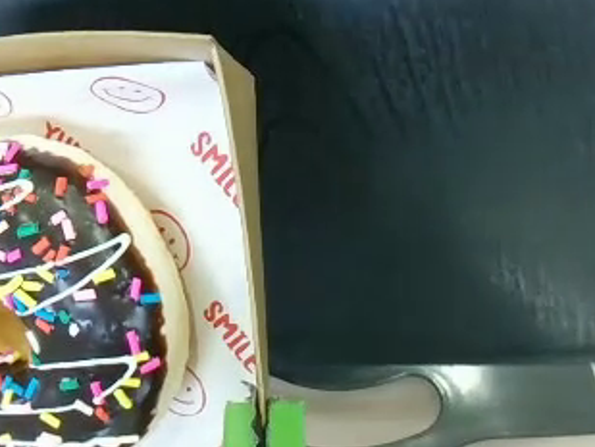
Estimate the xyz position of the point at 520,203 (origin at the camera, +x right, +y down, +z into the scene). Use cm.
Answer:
(7.9, -0.8, 24.0)

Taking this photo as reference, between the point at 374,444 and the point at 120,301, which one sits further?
the point at 374,444

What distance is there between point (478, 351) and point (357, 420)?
0.06m

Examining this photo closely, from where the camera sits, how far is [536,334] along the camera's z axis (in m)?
0.26

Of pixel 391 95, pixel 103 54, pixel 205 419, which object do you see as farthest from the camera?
pixel 391 95

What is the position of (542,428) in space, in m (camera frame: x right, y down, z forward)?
(0.098, 0.080, 0.259)

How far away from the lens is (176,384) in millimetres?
158

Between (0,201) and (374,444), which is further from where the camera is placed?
(374,444)

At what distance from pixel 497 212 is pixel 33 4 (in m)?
0.18

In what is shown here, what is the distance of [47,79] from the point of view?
14.1 cm

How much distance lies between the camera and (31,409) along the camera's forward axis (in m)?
0.15

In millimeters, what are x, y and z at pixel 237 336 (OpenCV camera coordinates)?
(-14, 26, 159)

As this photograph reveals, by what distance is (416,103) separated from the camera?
229 mm

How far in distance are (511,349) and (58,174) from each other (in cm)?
19.5

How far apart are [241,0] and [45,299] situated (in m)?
0.12

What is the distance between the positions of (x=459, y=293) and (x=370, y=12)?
0.11 metres

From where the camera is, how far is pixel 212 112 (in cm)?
13.9

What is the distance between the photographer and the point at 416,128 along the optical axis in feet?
0.77

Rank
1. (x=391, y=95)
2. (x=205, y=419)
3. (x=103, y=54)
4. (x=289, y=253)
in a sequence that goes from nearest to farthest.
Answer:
(x=103, y=54) → (x=205, y=419) → (x=391, y=95) → (x=289, y=253)

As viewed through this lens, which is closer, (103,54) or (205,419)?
(103,54)

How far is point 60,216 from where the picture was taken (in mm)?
141

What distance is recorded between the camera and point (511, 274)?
0.25m

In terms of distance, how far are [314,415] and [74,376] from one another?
0.510 ft
